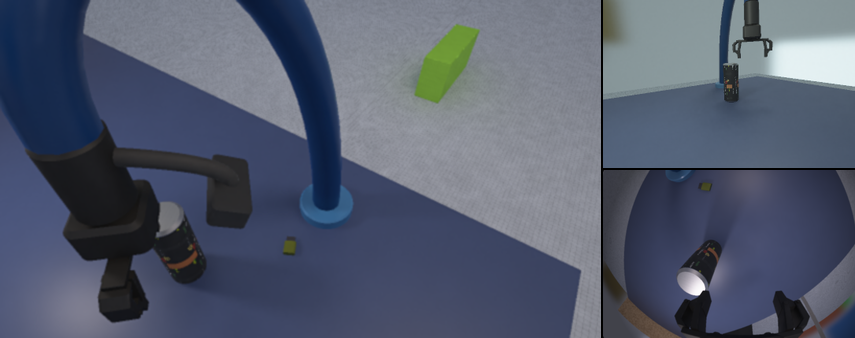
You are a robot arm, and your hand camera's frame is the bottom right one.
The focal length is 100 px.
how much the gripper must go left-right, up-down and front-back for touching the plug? left by 8.1 cm, then up by 16.3 cm, then forward by 13.3 cm
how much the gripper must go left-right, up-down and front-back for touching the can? left by 5.8 cm, then up by 2.5 cm, then forward by 2.7 cm
